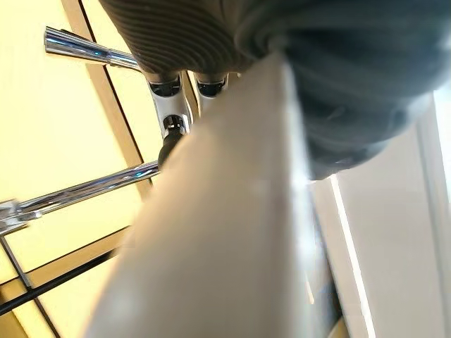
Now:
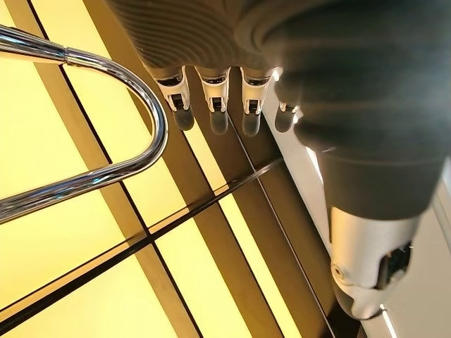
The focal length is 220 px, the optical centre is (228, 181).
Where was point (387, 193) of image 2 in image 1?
on the gripper
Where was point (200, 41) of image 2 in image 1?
on the gripper
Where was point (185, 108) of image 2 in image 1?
moved
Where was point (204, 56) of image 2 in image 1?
on the gripper
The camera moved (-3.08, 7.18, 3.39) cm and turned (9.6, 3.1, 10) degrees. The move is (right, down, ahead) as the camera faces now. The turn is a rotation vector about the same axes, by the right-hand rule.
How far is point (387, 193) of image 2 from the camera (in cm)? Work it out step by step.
Same point in image 1: it moves with the camera, so can't triangulate
Depth ≈ 5.5 cm
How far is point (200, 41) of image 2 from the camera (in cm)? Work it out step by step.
Same point in image 1: it moves with the camera, so can't triangulate
Depth ≈ 6.3 cm
